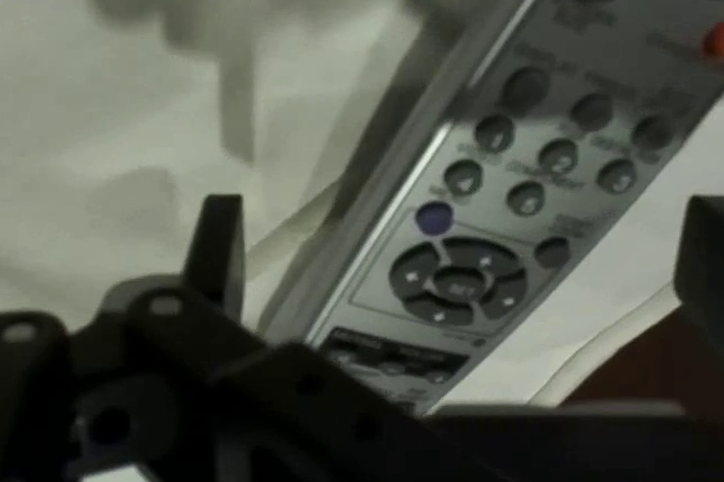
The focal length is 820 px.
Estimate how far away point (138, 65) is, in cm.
18.1
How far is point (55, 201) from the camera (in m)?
0.193
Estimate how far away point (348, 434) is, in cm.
8.4
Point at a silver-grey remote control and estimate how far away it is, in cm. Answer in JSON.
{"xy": [514, 177], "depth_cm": 15.3}
